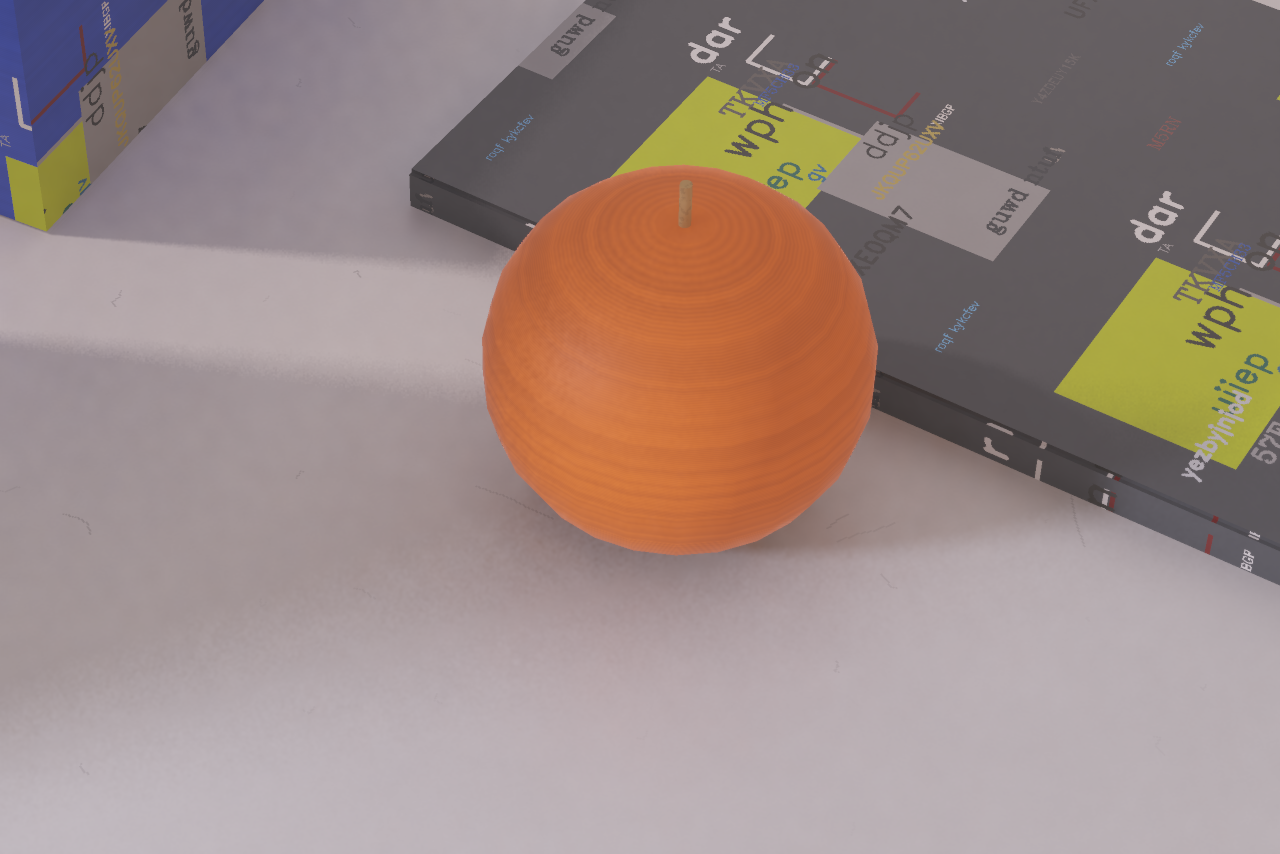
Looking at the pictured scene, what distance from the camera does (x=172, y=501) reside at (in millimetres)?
688

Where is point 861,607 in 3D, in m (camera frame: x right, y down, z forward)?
(0.045, 0.037, 0.671)

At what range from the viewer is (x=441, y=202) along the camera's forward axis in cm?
74.8

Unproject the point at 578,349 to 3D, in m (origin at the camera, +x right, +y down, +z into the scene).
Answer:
(-0.012, -0.015, 0.634)

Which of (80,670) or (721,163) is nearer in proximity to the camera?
(80,670)

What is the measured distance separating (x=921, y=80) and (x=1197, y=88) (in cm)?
6.5

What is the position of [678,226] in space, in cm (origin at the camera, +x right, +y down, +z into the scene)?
(0.7, -3.9, 64.1)

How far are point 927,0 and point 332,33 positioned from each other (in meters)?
0.143

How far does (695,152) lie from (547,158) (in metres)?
0.034

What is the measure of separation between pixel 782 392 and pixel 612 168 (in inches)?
5.13

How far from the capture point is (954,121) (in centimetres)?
76.3

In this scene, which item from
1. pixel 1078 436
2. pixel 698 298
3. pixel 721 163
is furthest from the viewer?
pixel 721 163

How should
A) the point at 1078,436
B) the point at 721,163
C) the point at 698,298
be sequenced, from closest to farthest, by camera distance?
the point at 698,298
the point at 1078,436
the point at 721,163

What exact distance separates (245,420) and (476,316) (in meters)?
0.058

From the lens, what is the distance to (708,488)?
2.094 feet

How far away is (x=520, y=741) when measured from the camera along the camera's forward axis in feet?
2.115

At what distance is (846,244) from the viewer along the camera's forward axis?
0.733 m

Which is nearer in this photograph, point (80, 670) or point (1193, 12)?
point (80, 670)

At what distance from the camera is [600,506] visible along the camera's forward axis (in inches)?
25.43

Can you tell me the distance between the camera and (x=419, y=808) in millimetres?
633

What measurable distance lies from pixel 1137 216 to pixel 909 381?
0.076 m

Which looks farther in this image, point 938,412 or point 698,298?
point 938,412

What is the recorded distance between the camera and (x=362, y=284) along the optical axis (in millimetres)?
736
